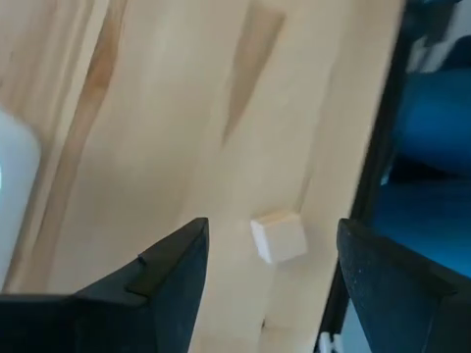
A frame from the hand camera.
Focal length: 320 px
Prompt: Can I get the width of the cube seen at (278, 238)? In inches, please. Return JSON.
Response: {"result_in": 1.6}

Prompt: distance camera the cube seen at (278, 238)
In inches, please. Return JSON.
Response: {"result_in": 9.6}

